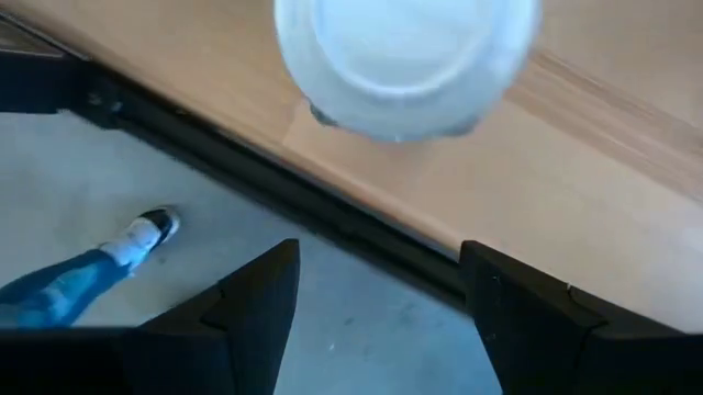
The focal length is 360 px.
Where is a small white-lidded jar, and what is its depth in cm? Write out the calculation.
Position in the image: (403, 65)
Opposite edges: (289, 70), (517, 70)
Apparent size = 517 - 289 = 228 px
Actual size ≈ 4.0 cm
Distance = focal length · actual size / apparent size = 360 · 4.0 / 228 = 6.3 cm
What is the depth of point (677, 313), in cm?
16.7
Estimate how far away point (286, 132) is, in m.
0.176
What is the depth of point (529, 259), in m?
0.172
